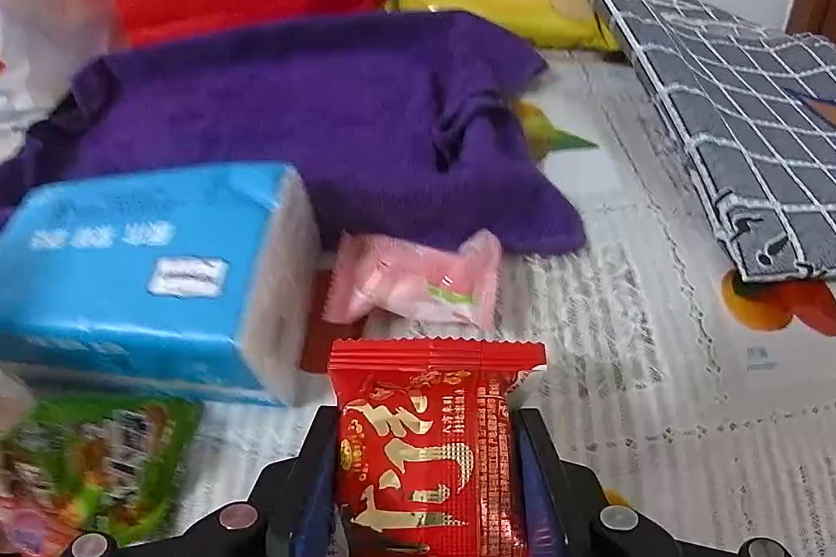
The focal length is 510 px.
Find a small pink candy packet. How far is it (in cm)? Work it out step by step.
Pixel: (418, 280)
Edge pixels: (331, 273), (498, 282)
Size in pixels = √((498 − 331)² + (282 − 273)²) = 167 px
Physical size ≈ 6.9 cm
Depth = focal length × physical size ÷ size in pixels = 510 × 6.9 ÷ 167 = 21.1 cm
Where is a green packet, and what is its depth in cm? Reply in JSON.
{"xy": [107, 458], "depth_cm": 14.1}
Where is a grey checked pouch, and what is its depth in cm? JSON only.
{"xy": [787, 129], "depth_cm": 27.2}
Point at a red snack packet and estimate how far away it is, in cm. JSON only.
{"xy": [436, 382], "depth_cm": 11.1}
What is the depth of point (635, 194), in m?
0.253
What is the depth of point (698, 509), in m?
0.155
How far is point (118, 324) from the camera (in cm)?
14.7
